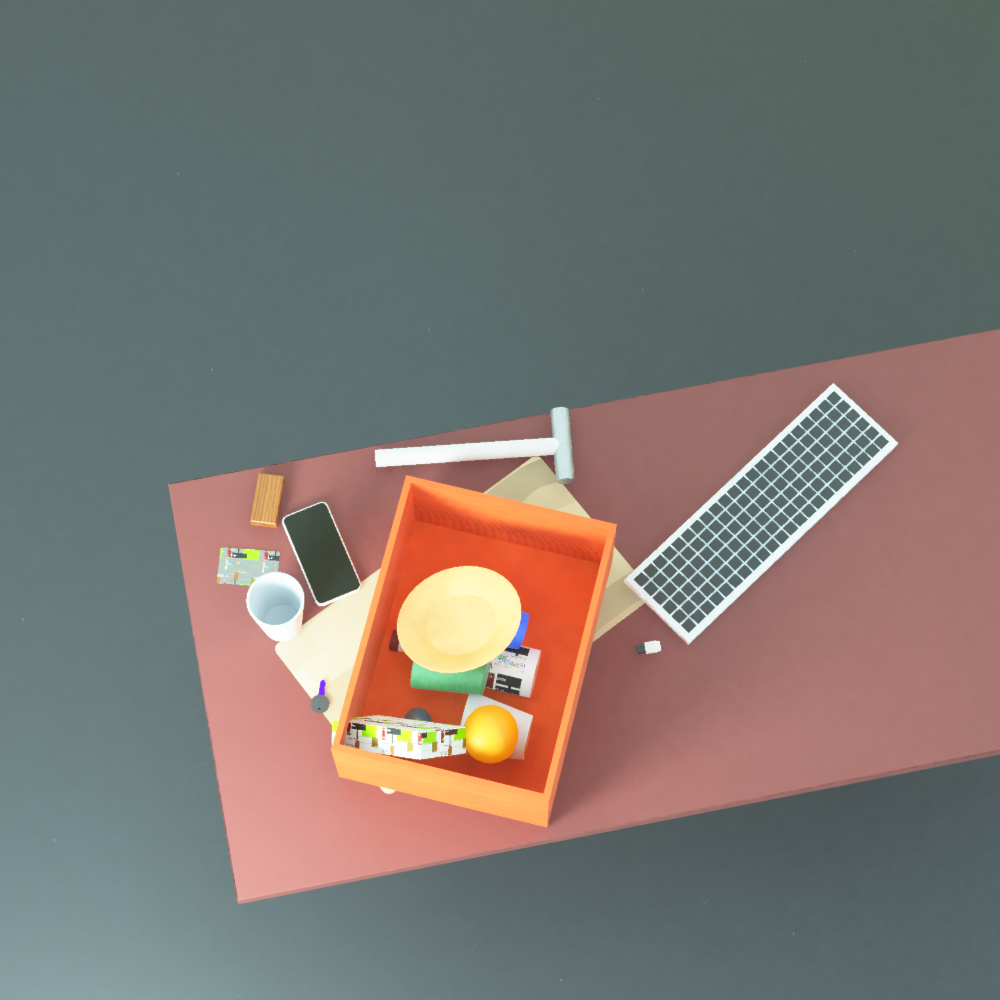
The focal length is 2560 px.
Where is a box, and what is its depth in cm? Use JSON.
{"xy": [404, 737], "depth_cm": 340.7}
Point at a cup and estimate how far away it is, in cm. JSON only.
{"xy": [277, 605], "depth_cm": 366.1}
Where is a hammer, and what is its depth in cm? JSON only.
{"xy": [495, 450], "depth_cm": 371.4}
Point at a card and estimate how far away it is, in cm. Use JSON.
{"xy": [245, 565], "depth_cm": 368.6}
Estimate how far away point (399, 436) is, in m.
4.50
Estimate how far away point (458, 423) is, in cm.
451.2
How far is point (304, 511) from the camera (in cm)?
370.3
